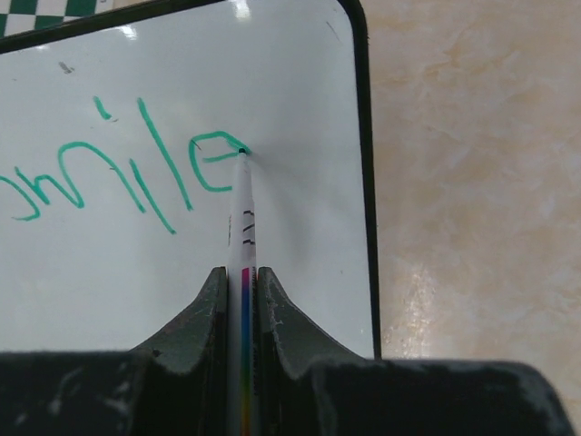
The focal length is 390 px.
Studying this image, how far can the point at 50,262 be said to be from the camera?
0.811 ft

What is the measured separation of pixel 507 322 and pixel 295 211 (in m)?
0.25

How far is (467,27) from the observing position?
0.36 meters

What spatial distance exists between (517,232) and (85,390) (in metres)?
0.38

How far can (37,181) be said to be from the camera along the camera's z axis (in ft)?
0.66

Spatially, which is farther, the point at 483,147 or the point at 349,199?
the point at 483,147

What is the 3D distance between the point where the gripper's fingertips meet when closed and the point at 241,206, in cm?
2.9

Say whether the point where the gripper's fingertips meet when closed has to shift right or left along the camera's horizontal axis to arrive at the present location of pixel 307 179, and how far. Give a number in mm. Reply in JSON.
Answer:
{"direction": "right", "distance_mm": 24}

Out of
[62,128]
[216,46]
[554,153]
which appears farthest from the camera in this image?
[554,153]

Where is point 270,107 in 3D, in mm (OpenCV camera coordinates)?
(-9, -46, 166)

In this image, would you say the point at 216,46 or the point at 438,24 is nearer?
the point at 216,46

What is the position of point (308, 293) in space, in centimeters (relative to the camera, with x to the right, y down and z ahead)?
(1.0, 4.7, 24.7)

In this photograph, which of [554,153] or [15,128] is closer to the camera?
[15,128]

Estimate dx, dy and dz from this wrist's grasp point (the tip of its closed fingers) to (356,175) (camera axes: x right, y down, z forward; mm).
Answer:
(47, -41, 38)

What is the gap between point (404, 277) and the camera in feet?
1.17

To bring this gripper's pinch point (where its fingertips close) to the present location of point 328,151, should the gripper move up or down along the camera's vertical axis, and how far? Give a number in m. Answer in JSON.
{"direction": "up", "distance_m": 0.051}

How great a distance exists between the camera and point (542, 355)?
0.34 m

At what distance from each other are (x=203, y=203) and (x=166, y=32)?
3.37 inches

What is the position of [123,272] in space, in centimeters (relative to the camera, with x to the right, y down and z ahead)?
(-11.0, 3.6, 24.8)

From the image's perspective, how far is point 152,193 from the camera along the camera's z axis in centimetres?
20.1

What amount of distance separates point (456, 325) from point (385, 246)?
90 millimetres

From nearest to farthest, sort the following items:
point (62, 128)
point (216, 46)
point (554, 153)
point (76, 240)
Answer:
point (216, 46), point (62, 128), point (76, 240), point (554, 153)

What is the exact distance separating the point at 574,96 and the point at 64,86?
0.39 m

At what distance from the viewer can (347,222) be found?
0.675 ft

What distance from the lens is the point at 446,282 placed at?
353 mm

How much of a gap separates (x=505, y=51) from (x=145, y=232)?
13.44 inches

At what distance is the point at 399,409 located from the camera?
32 mm
